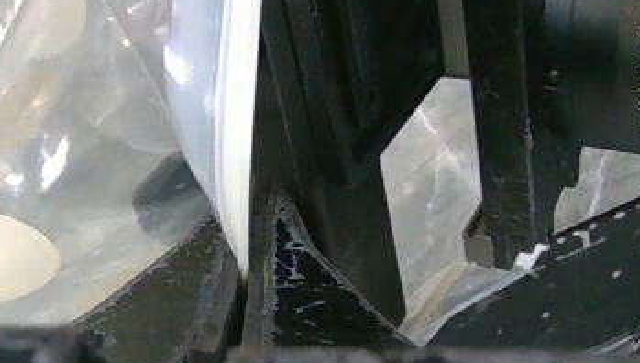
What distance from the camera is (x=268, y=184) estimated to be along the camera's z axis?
12.3 centimetres

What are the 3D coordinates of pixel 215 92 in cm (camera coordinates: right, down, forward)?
(-1.5, -1.3, 11.4)

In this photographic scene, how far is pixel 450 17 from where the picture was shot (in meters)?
0.144

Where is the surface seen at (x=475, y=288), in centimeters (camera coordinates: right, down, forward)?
(7.7, 5.2, 40.3)

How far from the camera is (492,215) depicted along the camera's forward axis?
0.529ft

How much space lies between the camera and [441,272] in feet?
1.311

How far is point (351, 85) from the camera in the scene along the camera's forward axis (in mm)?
125

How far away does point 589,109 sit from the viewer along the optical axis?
0.481 ft

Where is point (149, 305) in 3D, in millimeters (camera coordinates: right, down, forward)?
(-19, 13, 88)

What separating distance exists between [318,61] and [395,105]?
0.081 ft

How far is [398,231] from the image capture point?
39.3cm

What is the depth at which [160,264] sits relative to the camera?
100mm

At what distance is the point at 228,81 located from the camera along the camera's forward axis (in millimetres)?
113
